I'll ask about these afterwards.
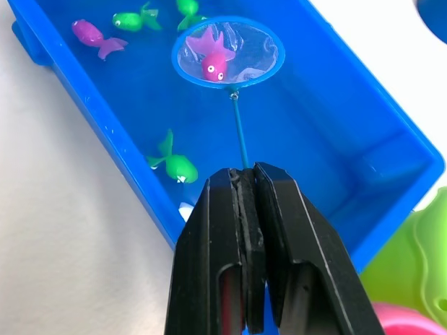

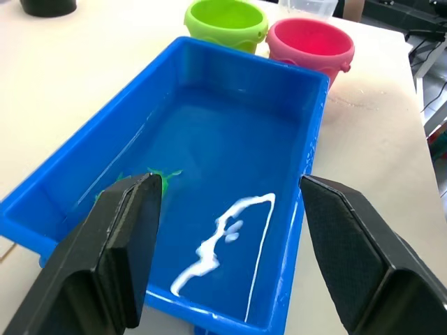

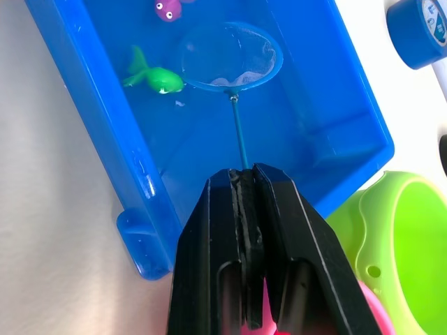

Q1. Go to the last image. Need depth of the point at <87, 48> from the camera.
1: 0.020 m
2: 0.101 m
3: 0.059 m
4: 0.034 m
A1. 2

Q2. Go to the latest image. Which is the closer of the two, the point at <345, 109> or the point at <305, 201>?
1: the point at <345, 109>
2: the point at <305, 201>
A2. 2

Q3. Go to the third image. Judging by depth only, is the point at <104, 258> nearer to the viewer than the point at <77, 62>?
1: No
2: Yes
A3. 1

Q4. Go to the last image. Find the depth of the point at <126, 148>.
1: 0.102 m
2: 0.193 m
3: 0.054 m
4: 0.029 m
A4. 1

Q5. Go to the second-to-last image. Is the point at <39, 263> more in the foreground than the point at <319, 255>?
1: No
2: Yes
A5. 1

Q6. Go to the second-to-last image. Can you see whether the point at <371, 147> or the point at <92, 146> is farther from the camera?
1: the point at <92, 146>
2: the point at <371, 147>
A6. 2

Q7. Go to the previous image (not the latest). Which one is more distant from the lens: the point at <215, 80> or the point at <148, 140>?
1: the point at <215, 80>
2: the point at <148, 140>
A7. 1

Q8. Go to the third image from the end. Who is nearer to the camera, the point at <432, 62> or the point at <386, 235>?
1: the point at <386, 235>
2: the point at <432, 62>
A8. 1

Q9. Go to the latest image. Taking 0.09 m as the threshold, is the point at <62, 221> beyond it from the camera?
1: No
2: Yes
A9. 2

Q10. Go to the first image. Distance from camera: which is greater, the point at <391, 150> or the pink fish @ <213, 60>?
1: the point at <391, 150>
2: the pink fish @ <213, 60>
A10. 1

